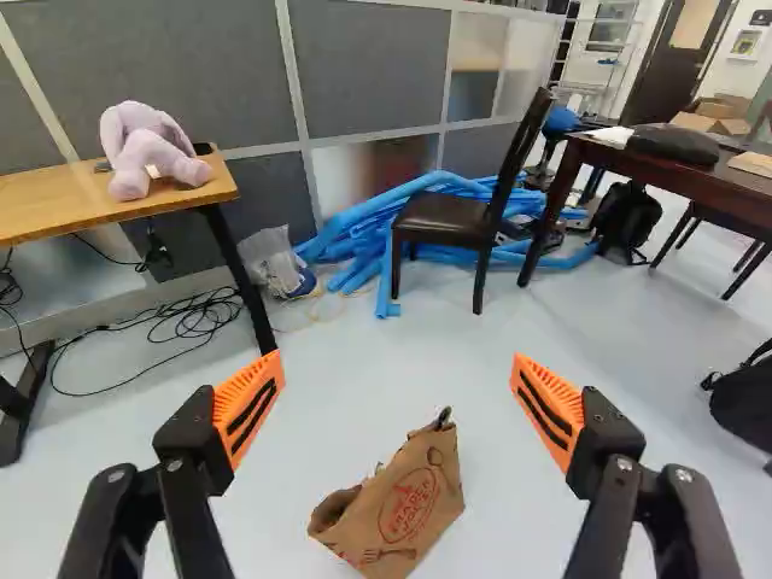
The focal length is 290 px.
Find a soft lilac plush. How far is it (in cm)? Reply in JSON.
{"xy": [152, 150], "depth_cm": 73.9}
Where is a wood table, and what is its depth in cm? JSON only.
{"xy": [71, 204], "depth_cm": 72.7}
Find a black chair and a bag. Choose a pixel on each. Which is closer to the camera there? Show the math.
Black chair: at (445, 218), depth ~ 127.5 cm
Bag: at (404, 514), depth ~ 69.3 cm
Comparison: 69.3 < 127.5
Answer: bag
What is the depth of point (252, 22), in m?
1.01
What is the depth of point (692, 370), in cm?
121.1
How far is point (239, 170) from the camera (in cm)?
126.4
